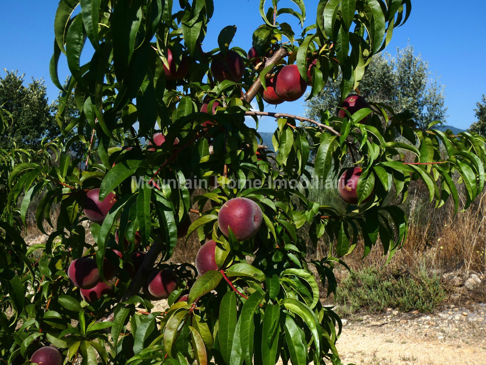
Question: What's nearer the camera in this picture, the surface at 120,51 or the red peach located at 240,218?
(a) the surface at 120,51 (b) the red peach located at 240,218
Answer: a

Question: distance from the green leaf located at 144,213 to the red peach located at 240,218?
(a) 17.7 cm (b) 38.9 cm
Answer: a

Question: Compare the depth of the surface at 91,296 and the green leaf located at 144,213; which is closer to the camera?
(a) the green leaf located at 144,213 (b) the surface at 91,296
Answer: a

Question: Give me the range from the camera to the surface at 129,272.
(a) 33.4 cm (b) 16.8 cm (c) 132.3 cm (d) 66.5 cm
Answer: c

Question: how far away is the surface at 60,22 from the camera in this shot
(a) 36.2 cm (b) 76.8 cm (c) 345.2 cm (d) 162.8 cm
Answer: b

Question: What distance separates the surface at 91,296 from the surface at 60,22?
(a) 212.0 cm (b) 125.3 cm (c) 358.8 cm (d) 74.1 cm
Answer: d

Question: how far apart the surface at 120,51 and the surface at 129,272
(a) 72.8 cm (b) 130.4 cm (c) 233.5 cm
Answer: a

